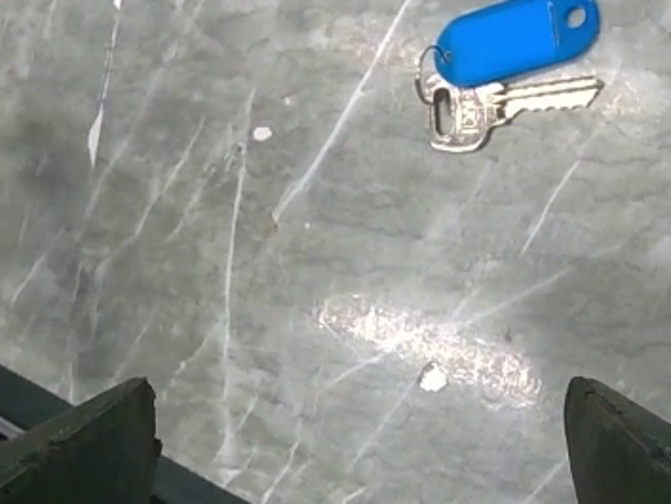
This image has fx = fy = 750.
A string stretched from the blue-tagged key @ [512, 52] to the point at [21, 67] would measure 23.1 cm.
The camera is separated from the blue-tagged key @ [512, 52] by 21.7 cm.
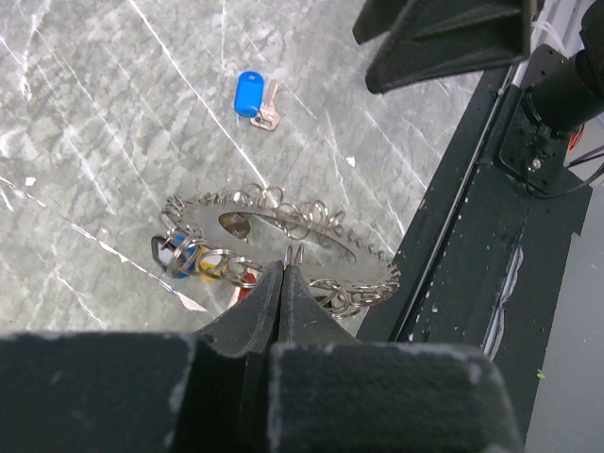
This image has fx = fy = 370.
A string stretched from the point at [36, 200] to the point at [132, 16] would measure 18.1 cm.
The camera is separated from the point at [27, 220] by 24.6 cm.
